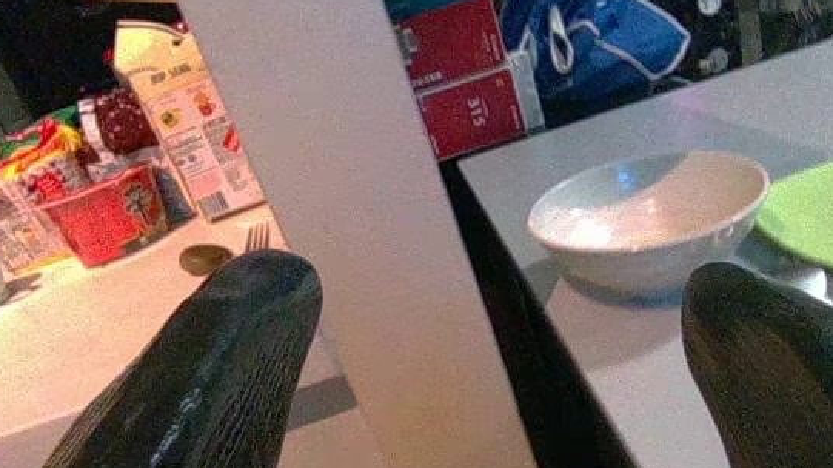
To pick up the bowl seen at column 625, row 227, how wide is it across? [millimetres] Close to 131 mm.
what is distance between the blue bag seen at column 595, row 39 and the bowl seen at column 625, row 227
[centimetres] About 55.3 cm apart.
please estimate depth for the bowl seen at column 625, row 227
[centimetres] Its depth is about 45.6 cm.
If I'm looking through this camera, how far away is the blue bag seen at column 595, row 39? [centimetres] 92.5 cm.
